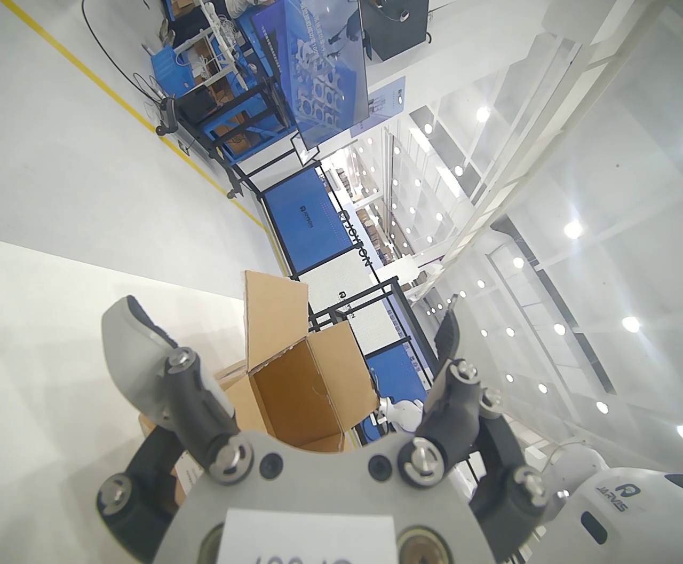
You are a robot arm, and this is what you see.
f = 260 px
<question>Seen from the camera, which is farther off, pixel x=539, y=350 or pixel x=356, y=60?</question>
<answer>pixel x=539, y=350</answer>
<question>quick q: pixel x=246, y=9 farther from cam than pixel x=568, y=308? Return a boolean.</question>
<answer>false</answer>
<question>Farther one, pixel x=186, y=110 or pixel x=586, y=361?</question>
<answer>pixel x=586, y=361</answer>
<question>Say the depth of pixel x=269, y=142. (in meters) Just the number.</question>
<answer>3.05</answer>
